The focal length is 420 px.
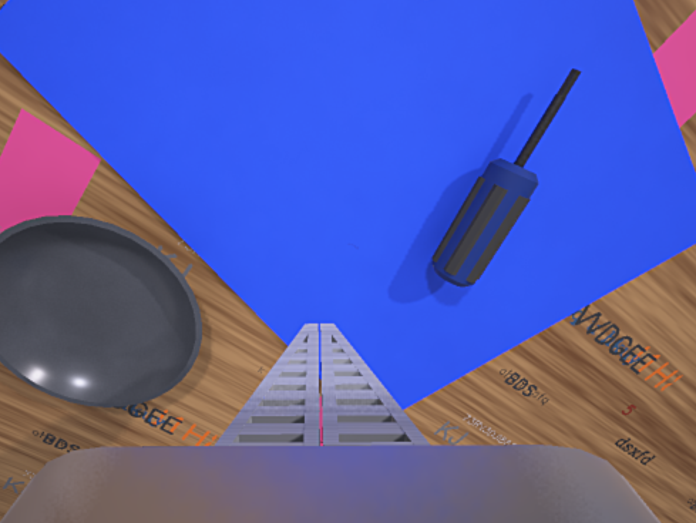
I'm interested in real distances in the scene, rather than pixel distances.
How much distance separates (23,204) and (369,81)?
165 mm

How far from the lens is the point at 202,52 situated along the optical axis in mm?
162

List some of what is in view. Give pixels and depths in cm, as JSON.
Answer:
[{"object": "bowl", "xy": [86, 311], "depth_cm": 20.1}, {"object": "screwdriver", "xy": [493, 207], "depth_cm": 18.1}]

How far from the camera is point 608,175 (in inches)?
8.11

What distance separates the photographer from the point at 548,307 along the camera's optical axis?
0.234 metres

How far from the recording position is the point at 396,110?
181 mm

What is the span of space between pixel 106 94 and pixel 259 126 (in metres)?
0.064

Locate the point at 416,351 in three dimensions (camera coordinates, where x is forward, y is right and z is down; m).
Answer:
(0.236, 0.037, 0.050)

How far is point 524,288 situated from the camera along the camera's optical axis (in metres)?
0.227

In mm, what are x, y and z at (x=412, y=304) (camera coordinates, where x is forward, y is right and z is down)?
(223, 33, 22)

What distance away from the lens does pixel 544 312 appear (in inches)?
9.25

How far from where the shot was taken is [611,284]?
0.761ft

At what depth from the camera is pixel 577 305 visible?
0.772ft

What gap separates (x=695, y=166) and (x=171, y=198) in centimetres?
24.3

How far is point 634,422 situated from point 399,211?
0.216 meters

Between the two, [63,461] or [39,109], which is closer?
[63,461]
